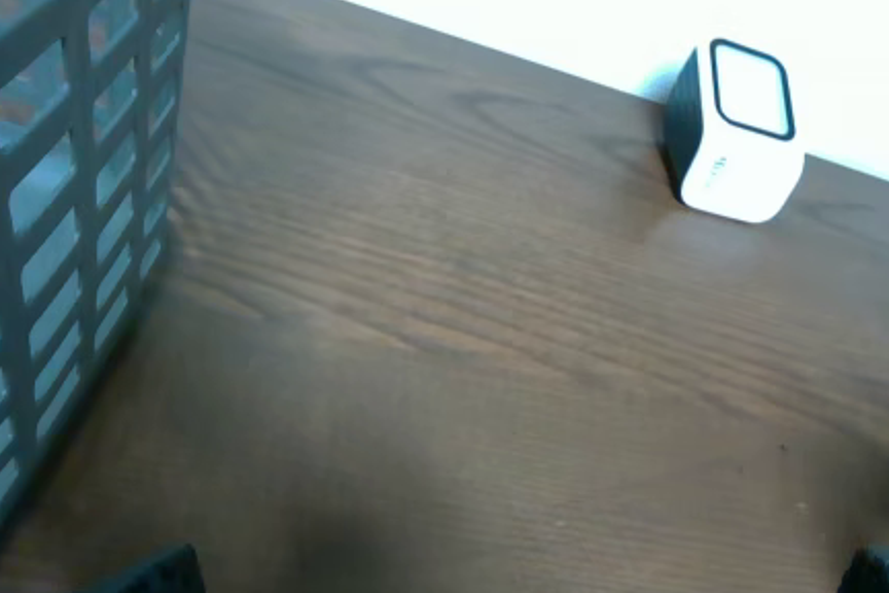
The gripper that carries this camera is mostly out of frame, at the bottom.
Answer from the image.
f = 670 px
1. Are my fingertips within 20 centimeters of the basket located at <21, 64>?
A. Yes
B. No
A. Yes
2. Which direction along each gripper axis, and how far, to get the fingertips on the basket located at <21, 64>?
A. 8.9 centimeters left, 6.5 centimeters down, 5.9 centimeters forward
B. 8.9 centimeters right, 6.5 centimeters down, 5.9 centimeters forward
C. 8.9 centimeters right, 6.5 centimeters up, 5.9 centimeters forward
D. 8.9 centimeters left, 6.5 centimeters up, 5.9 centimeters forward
D. 8.9 centimeters left, 6.5 centimeters up, 5.9 centimeters forward
